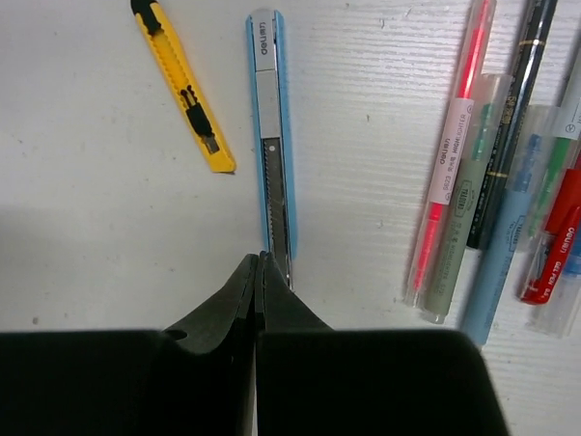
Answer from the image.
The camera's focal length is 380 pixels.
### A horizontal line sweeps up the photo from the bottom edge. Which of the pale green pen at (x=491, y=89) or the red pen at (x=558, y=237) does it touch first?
the red pen

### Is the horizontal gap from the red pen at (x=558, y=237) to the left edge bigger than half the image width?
yes

